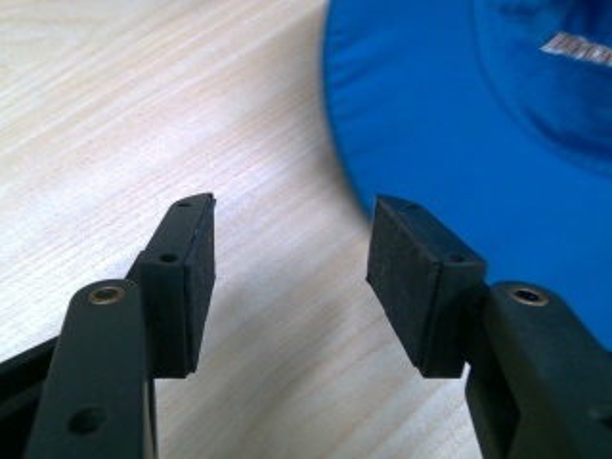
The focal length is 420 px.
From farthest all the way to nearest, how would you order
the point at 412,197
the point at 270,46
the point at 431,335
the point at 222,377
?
1. the point at 270,46
2. the point at 412,197
3. the point at 222,377
4. the point at 431,335

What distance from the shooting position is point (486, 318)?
74mm

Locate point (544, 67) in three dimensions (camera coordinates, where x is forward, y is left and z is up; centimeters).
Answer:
(16.5, -8.9, 6.1)

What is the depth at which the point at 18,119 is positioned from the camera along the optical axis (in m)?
0.14

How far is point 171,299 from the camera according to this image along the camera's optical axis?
0.07 m

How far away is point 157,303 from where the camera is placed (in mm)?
74

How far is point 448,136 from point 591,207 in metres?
0.05

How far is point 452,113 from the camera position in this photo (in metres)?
0.15

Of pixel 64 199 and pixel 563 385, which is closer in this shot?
pixel 563 385

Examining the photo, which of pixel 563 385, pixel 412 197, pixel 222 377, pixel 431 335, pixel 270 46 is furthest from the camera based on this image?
pixel 270 46

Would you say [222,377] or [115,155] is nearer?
[222,377]

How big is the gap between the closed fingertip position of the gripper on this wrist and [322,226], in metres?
0.02

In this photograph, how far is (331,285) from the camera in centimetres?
12.6

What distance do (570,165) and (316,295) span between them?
0.10 m

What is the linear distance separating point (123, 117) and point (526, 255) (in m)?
0.14

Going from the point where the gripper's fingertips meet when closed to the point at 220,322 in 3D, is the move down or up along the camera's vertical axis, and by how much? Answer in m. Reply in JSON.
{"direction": "down", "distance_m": 0.025}

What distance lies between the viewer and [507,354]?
6.5 centimetres

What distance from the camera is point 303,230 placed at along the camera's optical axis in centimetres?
13.2

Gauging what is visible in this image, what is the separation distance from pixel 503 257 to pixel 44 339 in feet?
0.44

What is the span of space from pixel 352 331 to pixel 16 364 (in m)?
0.09

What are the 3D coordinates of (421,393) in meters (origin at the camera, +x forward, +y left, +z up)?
(0.117, -0.031, -0.045)

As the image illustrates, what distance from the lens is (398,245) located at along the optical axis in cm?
9.3

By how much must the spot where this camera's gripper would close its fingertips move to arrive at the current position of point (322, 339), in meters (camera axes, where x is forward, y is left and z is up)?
(0.008, -0.005, -0.029)

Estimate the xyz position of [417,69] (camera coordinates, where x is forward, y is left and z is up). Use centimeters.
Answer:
(15.3, -4.0, 5.7)

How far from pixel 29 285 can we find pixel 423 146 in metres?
0.13

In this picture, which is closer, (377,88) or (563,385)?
(563,385)

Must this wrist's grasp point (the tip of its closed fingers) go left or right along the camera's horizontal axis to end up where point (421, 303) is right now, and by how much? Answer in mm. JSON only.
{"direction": "right", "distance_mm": 23}
